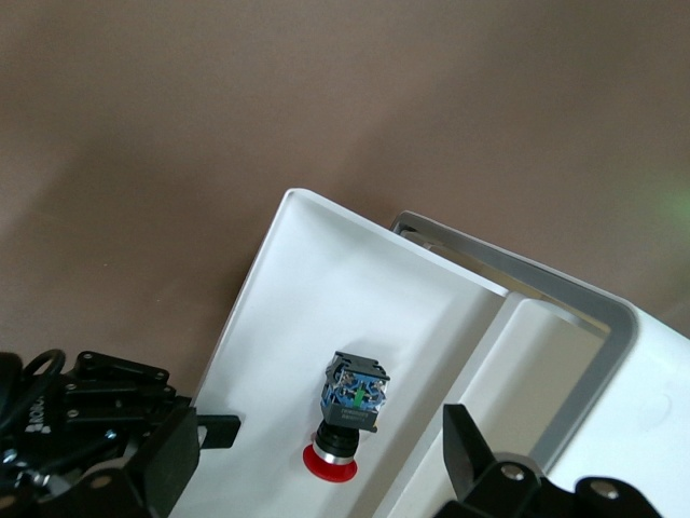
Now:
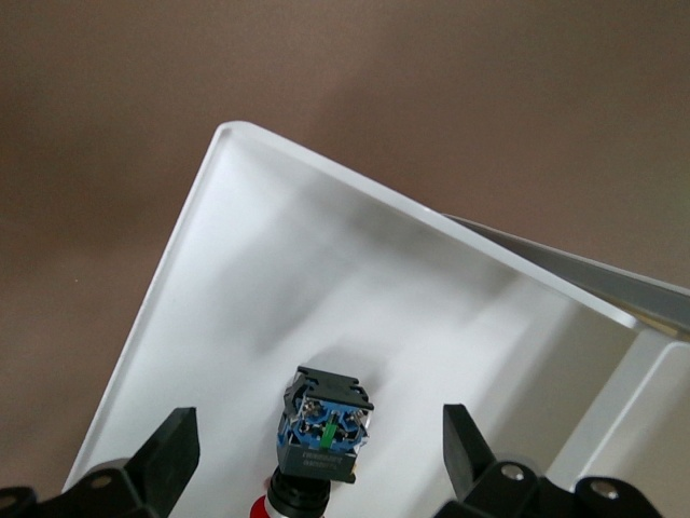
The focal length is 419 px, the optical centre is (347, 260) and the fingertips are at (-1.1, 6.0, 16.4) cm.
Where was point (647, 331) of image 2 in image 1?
[512, 295]
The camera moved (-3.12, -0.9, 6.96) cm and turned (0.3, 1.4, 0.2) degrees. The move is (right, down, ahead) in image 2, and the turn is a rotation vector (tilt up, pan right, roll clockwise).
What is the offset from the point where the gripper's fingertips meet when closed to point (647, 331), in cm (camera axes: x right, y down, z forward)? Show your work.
Same point in image 1: (512, 295)
Lens distortion: small
Without the rotation = (512, 295) rotated by (-0.3, -1.4, -0.2) degrees = (500, 296)
Disparity in x = 500 - 647 = -147 px
Pixels from centre = 500 - 347 = 153 px
Depth = (focal length * move right - pixels from centre * move ahead) / disparity = (419 * (-3.12) - 153 * 6.96) / (-147) = (-1307.28 - 1064.88) / (-147) = -2372.16 / (-147) = 16.1 cm
Right of the camera: about 11.7 cm
Down from the camera: about 2.8 cm
From the fingertips = (right, down, depth) - fingertips = (11.7, 2.8, 16.1) - (-1.1, 6.0, 16.4) = (12.8, -3.2, -0.3) cm
Between the fingers? no
